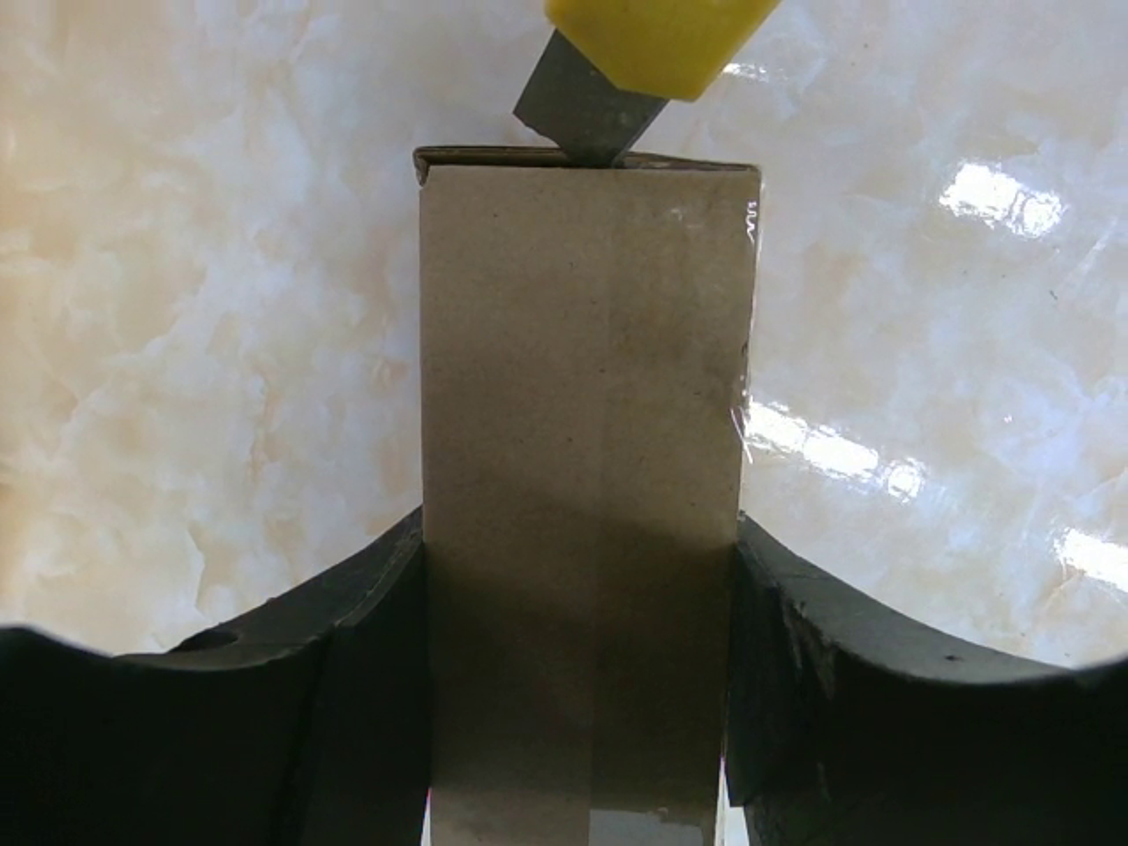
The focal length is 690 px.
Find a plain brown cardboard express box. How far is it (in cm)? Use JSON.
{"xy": [586, 295], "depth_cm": 10.2}
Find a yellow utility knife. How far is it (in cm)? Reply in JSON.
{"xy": [621, 57], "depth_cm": 7.8}
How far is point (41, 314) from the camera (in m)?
0.20
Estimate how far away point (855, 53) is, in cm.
17.8
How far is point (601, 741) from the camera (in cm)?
11.7
